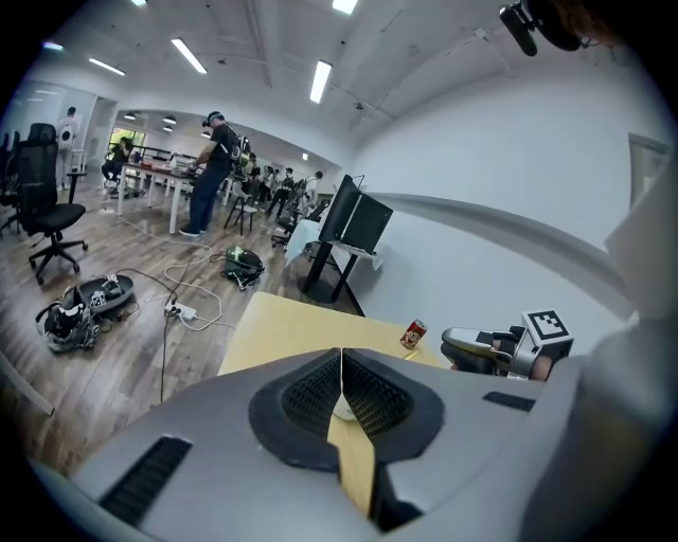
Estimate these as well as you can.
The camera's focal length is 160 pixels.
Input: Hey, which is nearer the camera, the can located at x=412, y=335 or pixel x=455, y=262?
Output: can located at x=412, y=335
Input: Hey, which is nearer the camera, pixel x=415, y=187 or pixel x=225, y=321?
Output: pixel x=225, y=321
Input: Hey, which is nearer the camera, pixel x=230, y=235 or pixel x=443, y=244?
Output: pixel x=443, y=244
